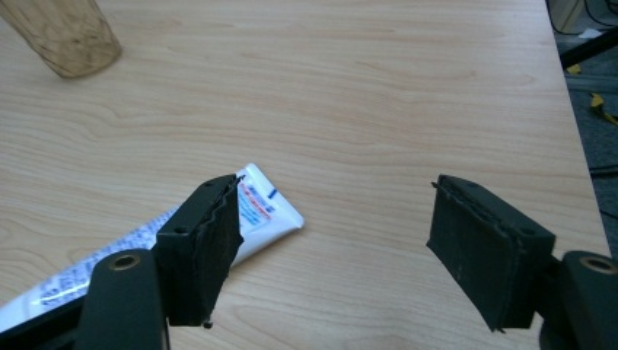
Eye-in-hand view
Tell me the distance between the tube seen at (266, 212) and pixel (69, 199). Measure in mm. Return JSON. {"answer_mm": 152}
The tube seen at (266, 212) vs pixel (592, 108): is the first one farther from the camera? Return JSON. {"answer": false}
Who's farther from the camera here, pixel (362, 31) or pixel (542, 79)? Return JSON. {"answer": "pixel (362, 31)"}
How far is pixel (391, 327) from where the picture was taken? Measure in mm. Return JSON. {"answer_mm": 151}
Which of pixel (69, 199) and pixel (589, 104) is at the front, depth-wise? Return JSON. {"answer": "pixel (69, 199)"}
For the log: distance between pixel (589, 104) and pixel (362, 31)? Measure in mm. Return JSON. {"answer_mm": 1112}
